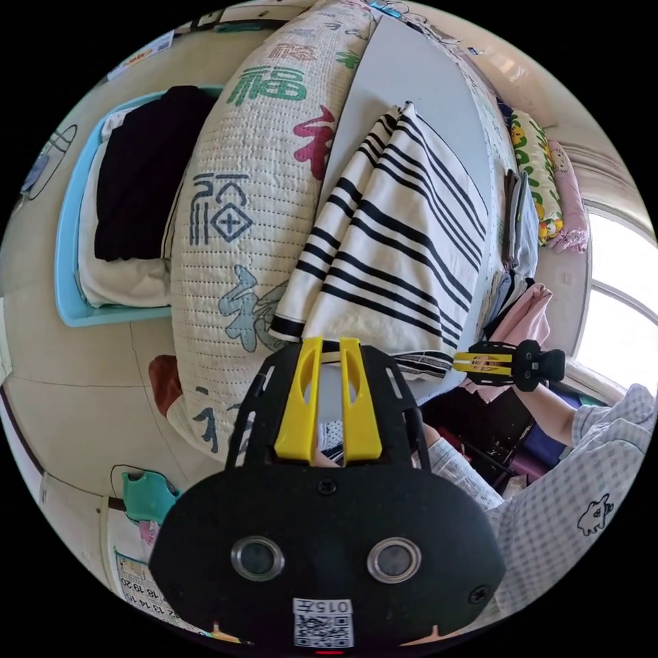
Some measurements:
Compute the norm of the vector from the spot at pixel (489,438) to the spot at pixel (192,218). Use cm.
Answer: Around 164.4 cm.
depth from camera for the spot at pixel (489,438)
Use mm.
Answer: Around 930 mm.
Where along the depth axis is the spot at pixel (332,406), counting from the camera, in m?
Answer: Around 0.230 m.
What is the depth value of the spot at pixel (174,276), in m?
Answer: Around 0.146 m.
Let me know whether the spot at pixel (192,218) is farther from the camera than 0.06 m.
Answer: Yes.
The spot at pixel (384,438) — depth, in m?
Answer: Around 0.064 m.
